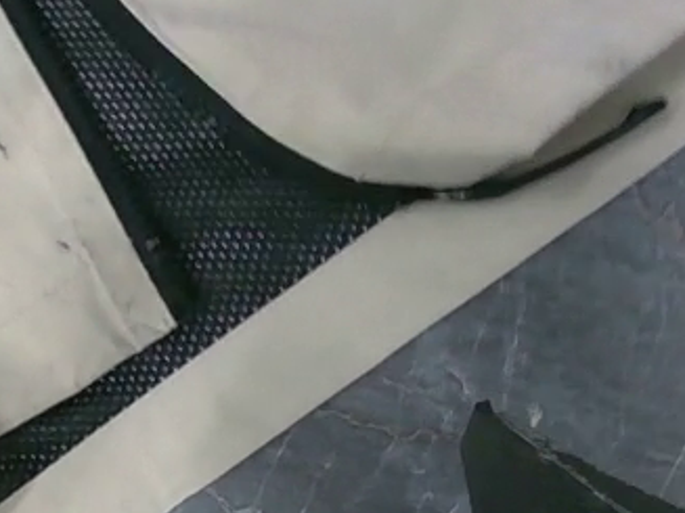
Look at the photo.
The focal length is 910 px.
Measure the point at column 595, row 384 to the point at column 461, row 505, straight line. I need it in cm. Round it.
About 4 cm.

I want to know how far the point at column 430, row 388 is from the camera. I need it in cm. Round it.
About 22 cm.

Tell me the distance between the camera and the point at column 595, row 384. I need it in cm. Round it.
About 21 cm.

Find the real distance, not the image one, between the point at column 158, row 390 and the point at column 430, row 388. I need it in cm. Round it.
About 7 cm.

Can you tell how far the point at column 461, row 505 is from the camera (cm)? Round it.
About 21 cm.

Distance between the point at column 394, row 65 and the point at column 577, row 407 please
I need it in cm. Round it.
About 9 cm.

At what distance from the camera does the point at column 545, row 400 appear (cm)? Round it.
About 21 cm.

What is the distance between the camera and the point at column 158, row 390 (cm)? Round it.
About 22 cm.

